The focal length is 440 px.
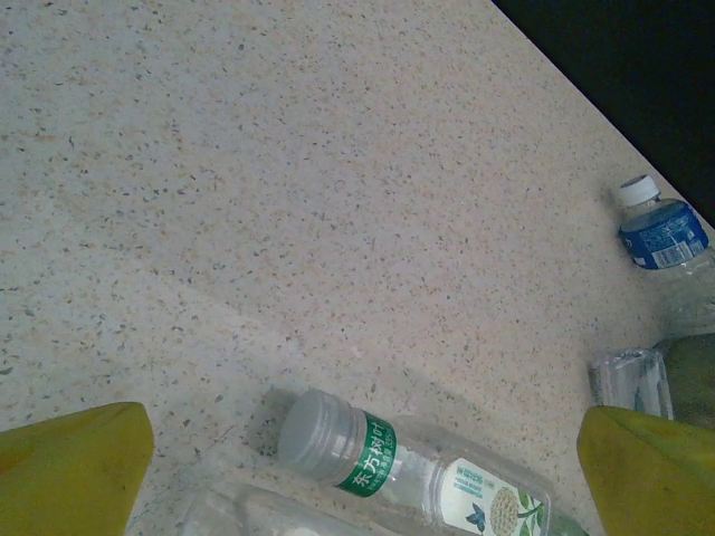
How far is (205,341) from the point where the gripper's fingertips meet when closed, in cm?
15.8

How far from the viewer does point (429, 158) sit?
343 millimetres

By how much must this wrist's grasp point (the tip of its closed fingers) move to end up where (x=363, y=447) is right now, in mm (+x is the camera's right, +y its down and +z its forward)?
(2, 52, 115)

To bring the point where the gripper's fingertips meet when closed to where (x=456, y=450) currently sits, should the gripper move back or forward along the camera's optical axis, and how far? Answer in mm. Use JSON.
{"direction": "forward", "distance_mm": 134}

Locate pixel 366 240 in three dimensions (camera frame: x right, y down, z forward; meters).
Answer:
(0.006, -0.018, 0.295)

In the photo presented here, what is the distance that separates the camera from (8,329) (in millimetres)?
188

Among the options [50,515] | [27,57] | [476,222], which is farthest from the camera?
[476,222]

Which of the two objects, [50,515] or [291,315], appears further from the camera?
[291,315]

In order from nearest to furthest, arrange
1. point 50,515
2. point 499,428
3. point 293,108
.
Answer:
1. point 50,515
2. point 293,108
3. point 499,428

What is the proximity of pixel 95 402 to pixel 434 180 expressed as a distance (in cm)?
26.4

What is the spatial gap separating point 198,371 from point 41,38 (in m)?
0.188

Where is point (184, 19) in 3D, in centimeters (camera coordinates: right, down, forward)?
(-10.5, -15.1, 26.3)

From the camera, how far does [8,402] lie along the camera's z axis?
0.183 meters

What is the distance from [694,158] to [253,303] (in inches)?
22.14

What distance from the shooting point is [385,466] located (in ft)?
0.694

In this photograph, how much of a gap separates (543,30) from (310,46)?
0.937ft

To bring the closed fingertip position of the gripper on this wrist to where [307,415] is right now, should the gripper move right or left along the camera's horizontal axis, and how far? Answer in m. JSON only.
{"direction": "left", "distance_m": 0.025}

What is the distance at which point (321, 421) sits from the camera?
203 millimetres

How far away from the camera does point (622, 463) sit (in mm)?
78

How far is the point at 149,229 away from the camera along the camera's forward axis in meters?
0.227

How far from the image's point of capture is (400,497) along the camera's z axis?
213 mm

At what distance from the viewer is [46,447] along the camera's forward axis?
7.0 centimetres

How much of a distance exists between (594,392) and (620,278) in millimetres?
135

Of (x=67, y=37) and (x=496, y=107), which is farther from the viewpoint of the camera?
(x=496, y=107)

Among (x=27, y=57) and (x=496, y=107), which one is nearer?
(x=27, y=57)

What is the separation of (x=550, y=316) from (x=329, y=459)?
25.5 centimetres

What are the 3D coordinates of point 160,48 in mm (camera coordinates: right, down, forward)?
(-115, -128, 251)
